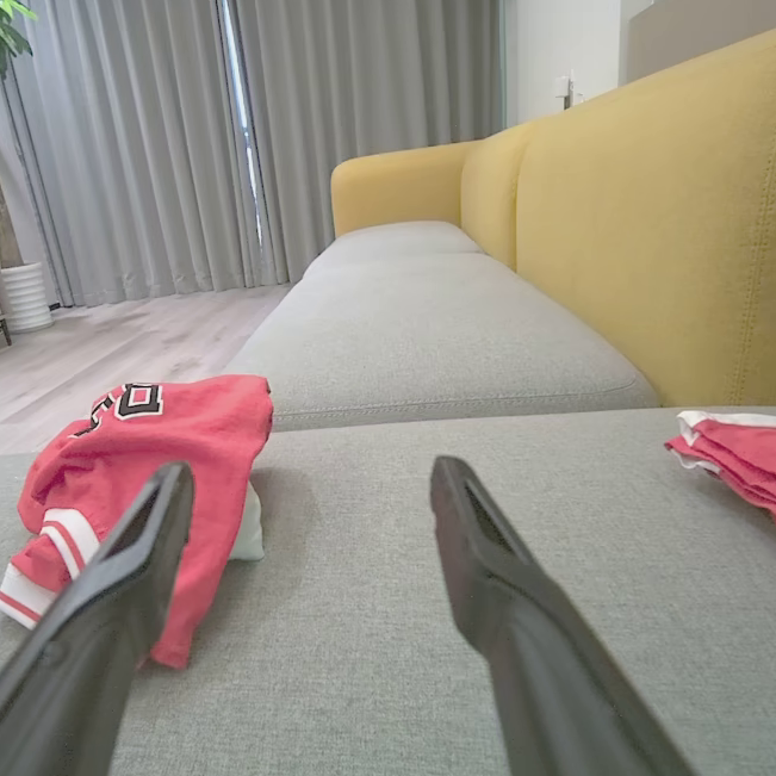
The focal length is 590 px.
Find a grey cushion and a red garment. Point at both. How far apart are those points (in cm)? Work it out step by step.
Grey cushion: at (411, 337), depth ≈ 78.5 cm
Red garment: at (199, 423), depth ≈ 32.1 cm
Offset in the image plane ≈ 23.5 cm
Depth offset = 78.5 − 32.1 = 46.4 cm
Straight-line distance = √(offset in the image plane² + depth offset²) = √(23.5² + 46.4²) = 52.0 cm
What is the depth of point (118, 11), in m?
3.397
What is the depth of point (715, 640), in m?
0.242
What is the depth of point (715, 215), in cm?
57.0
